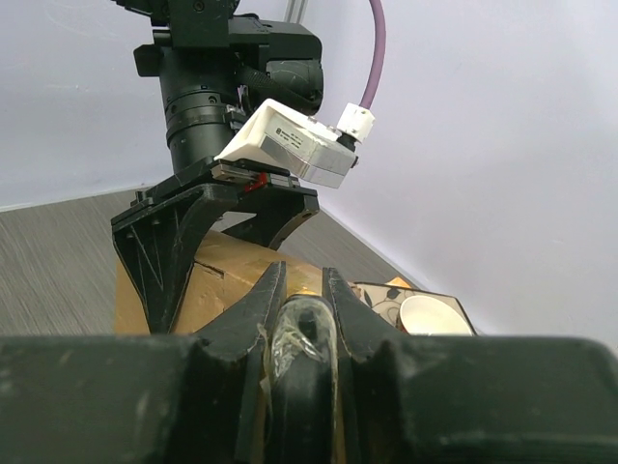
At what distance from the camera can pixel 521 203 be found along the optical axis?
0.625 metres

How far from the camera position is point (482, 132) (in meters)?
0.641

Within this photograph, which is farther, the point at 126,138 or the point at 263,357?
the point at 126,138

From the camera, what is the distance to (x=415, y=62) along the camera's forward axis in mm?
688

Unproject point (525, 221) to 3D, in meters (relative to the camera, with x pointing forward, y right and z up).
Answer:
(0.628, 0.360, 0.016)

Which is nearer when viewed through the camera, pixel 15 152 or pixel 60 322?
pixel 60 322

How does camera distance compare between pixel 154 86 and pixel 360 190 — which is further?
pixel 360 190

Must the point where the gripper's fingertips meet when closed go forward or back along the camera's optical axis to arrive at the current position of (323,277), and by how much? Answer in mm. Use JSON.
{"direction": "back", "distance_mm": 20}

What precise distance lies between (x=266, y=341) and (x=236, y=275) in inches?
5.73

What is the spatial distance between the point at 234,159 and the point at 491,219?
1.874ft

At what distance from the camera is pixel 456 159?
681 millimetres

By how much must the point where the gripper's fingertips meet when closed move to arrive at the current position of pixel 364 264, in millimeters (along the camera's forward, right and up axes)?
(614, 112, -48)

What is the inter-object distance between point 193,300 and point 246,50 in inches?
7.04

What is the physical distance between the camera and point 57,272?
0.531m

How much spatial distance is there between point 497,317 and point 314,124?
640mm

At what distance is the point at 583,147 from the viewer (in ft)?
1.810

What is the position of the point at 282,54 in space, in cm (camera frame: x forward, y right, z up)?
(28.1, -2.1, 13.2)

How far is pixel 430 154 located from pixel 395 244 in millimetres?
204

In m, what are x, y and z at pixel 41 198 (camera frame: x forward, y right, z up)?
(0.670, -0.483, 0.059)

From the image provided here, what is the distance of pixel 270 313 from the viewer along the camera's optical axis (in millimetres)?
95

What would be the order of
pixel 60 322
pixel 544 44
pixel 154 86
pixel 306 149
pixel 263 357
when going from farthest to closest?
pixel 154 86 > pixel 544 44 > pixel 60 322 > pixel 306 149 > pixel 263 357

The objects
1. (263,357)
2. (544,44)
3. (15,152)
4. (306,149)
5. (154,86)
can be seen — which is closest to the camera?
(263,357)

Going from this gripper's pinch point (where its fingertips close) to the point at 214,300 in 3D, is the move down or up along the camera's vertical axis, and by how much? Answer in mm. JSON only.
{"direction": "down", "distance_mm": 24}

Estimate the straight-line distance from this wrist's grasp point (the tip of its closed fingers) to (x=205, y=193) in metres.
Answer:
0.092

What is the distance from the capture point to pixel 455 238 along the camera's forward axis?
71.7 cm

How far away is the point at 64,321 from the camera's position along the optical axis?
0.476 m

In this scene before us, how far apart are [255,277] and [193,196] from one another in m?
0.058
